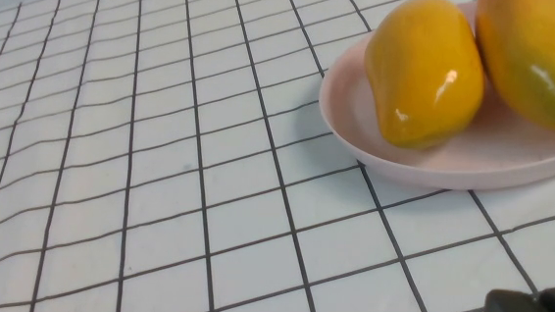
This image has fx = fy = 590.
How far is it from the mango at (421, 56) over to the pink plate at (504, 151)?
About 7.1 cm

Please work out how wide the mango at (421, 56) is.
About 6.1 cm

Say the depth of the pink plate at (504, 151).
About 33.0 cm

The mango at (421, 56) — depth?
About 31.8 cm

